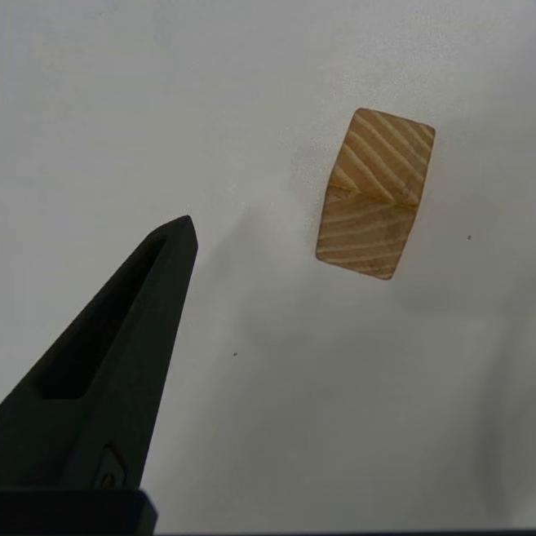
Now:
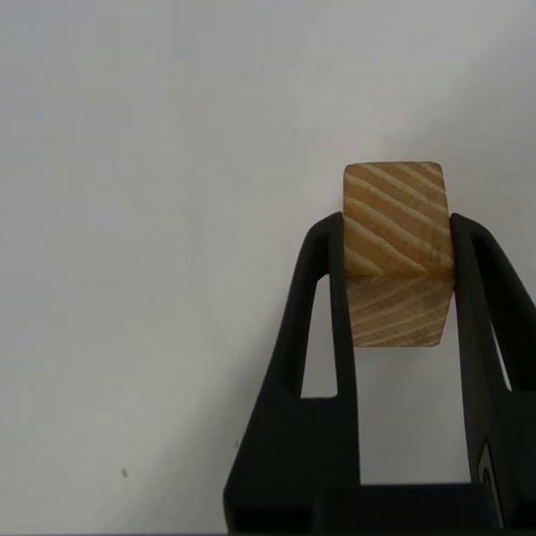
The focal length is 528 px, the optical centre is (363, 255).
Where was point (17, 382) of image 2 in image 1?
[29, 273]
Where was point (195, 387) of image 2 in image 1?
[204, 284]
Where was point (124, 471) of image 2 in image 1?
hidden
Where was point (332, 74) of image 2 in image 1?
out of view
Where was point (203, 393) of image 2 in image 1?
[212, 291]
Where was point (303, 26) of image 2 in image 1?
out of view
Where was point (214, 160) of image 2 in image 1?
[234, 59]
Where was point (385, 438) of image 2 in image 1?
[388, 342]
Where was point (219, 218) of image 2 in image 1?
[237, 117]
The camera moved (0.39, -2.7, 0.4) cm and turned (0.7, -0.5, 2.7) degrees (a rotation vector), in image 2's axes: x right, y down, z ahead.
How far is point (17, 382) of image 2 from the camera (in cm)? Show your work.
Same point in image 1: (29, 273)
Lens distortion: small
Corrected for the turn = (29, 273) rotated by (-0.7, 0.5, -2.7) degrees = (37, 295)
Disparity in y = 295 - 382 = -87 px
Pixels from centre = 295 - 255 = 40 px
Depth = (focal length * move down - pixels from centre * move ahead) / disparity = (528 * (-2.7) - 40 * 0.4) / (-87) = (-1425.6 - 16) / (-87) = -1441.6 / (-87) = 16.6 cm
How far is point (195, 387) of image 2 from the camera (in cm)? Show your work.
Same point in image 1: (204, 284)
Lens distortion: small
Corrected for the turn = (204, 284) rotated by (-0.7, 0.5, -2.7) degrees = (211, 298)
Disparity in y = 298 - 387 = -89 px
Pixels from centre = 298 - 255 = 43 px
Depth = (focal length * move down - pixels from centre * move ahead) / disparity = (528 * (-2.7) - 43 * 0.4) / (-89) = (-1425.6 - 17.2) / (-89) = -1442.8 / (-89) = 16.2 cm
